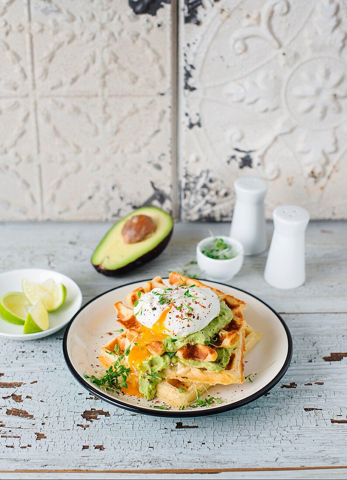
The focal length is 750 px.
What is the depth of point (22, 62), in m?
0.964
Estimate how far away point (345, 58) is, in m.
0.956
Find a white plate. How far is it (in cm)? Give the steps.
Pixel: (232, 395)
Opposite edges: (63, 344), (289, 359)
Size in the image = sqrt((289 - 63)^2 + (359 - 344)^2) = 226 px
Physical size ≈ 24.0 cm
Distance from the camera = focal length * physical size / size in the image = 750 * 24.0 / 226 = 79.6 cm
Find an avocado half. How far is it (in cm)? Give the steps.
Pixel: (135, 252)
Opposite edges: (95, 267), (172, 219)
Size in the image = sqrt((172 - 95)^2 + (267 - 219)^2) = 91 px
Physical size ≈ 11.3 cm
Distance from the camera = focal length * physical size / size in the image = 750 * 11.3 / 91 = 93.1 cm
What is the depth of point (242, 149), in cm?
101.3
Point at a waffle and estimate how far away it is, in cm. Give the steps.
Pixel: (179, 373)
Opposite edges: (122, 332), (243, 358)
Size in the image = sqrt((243 - 122)^2 + (358 - 332)^2) = 124 px
Physical size ≈ 12.2 cm
Distance from the camera = focal length * physical size / size in the image = 750 * 12.2 / 124 = 73.8 cm
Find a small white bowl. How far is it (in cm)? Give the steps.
Pixel: (220, 265)
Opposite edges: (196, 259), (242, 261)
Size in the image = sqrt((242 - 196)^2 + (261 - 259)^2) = 46 px
Physical size ≈ 5.7 cm
Distance from the camera = focal length * physical size / size in the image = 750 * 5.7 / 46 = 92.9 cm
